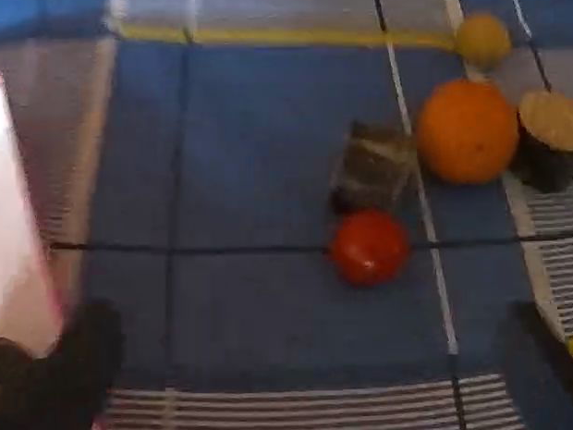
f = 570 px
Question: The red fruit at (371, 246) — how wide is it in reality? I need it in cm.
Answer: ~2.5 cm

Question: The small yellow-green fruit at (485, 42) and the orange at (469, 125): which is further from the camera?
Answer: the small yellow-green fruit

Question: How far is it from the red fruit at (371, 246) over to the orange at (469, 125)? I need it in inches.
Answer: ~2.3 in

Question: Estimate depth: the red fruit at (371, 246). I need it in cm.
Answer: ~18.3 cm

